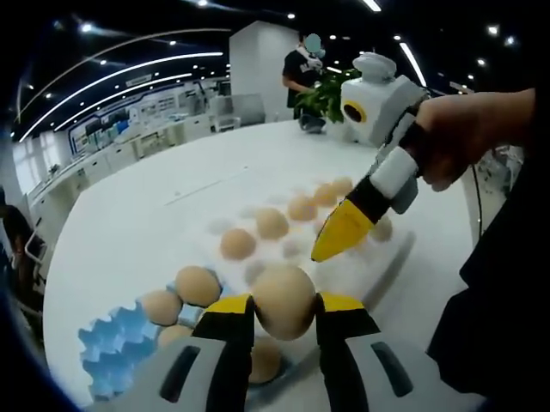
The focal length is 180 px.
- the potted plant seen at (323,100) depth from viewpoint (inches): 26.7
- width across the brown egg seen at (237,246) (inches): 1.6
